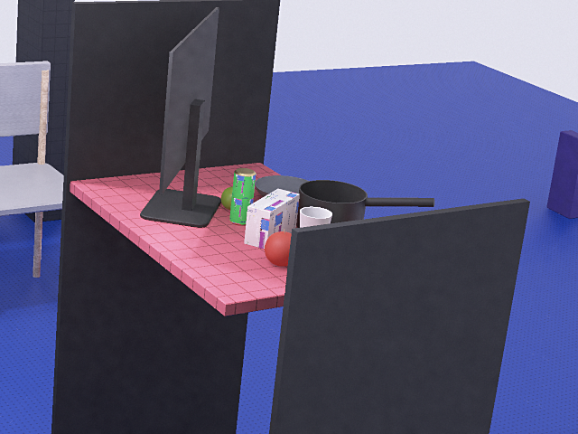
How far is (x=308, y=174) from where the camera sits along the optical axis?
22.017 feet

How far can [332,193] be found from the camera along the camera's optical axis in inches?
133.92

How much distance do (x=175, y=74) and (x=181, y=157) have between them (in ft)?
0.940

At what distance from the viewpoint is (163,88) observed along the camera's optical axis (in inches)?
138.59

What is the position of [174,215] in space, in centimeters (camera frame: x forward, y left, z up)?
(328.3, 27.9, 0.3)

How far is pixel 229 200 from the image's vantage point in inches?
132.07

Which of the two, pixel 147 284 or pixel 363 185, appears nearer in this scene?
pixel 147 284

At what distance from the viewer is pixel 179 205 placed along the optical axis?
335.2cm

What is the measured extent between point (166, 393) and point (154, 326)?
0.229m

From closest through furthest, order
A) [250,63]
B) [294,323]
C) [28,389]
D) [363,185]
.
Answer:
[294,323] < [250,63] < [28,389] < [363,185]

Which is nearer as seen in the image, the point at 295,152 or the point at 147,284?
the point at 147,284

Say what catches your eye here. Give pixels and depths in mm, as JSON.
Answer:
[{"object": "pot", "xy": [349, 199], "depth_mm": 3390}, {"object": "monitor", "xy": [186, 129], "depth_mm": 3243}]

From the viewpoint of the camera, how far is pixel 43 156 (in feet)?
16.480

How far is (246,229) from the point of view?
10.400 ft

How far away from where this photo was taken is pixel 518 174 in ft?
23.267

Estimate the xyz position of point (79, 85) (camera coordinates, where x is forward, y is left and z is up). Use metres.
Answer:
(3.386, 0.527, 0.331)

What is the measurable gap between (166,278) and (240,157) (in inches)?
15.55

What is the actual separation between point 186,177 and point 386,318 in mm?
757
